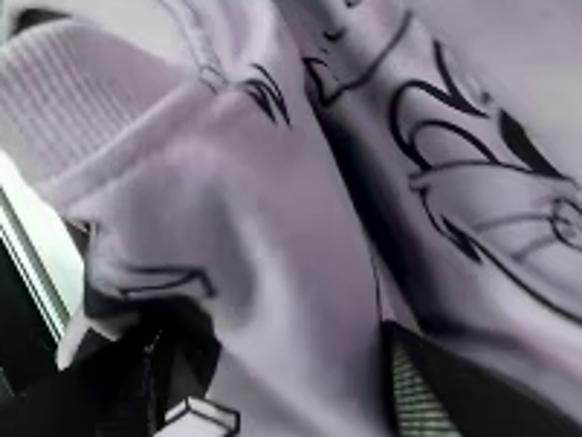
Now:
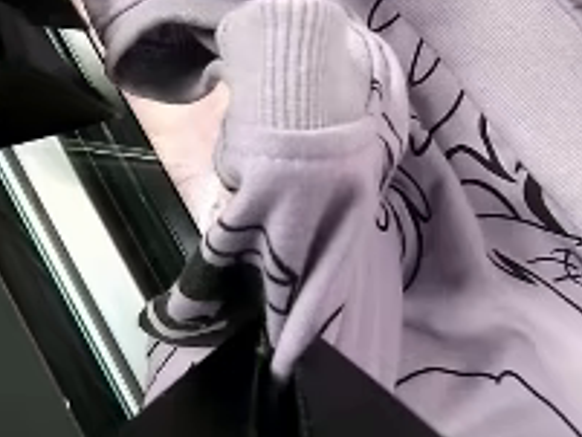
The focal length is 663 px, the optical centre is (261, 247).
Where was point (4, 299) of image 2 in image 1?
out of view
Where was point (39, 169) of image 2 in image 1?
out of view
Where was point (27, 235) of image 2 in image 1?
out of view
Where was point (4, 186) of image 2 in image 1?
out of view
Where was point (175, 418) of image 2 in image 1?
on the gripper
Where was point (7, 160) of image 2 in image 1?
out of view
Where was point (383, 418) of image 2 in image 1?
on the gripper
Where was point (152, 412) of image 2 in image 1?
on the gripper
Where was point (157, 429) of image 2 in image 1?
on the gripper
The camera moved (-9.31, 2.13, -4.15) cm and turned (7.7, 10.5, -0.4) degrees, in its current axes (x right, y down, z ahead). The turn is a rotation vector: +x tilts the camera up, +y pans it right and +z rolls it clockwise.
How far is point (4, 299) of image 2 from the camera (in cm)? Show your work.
Match in image 1: out of view, so can't triangulate
Depth by eye ≈ 37.3 cm
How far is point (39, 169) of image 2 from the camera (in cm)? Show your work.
Match in image 1: out of view, so can't triangulate
Depth by eye ≈ 37.7 cm
